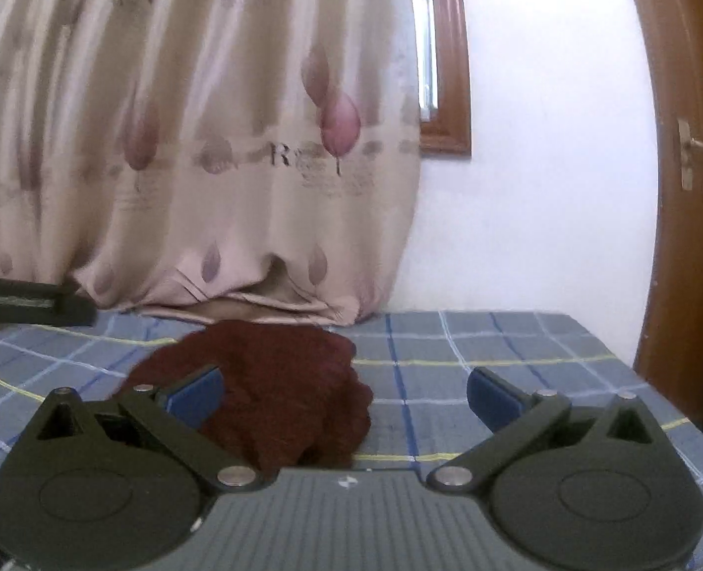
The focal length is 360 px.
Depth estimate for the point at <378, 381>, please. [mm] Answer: Close to 484 millimeters.
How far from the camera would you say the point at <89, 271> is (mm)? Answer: Estimated at 669 millimeters.
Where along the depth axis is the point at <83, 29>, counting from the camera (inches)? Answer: Looks like 21.2 inches.
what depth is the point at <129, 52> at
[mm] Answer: About 657 millimeters from the camera.
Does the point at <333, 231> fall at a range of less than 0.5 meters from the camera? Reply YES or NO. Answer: NO
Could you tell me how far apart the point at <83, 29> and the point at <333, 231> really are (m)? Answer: Straight line: 0.815 meters.
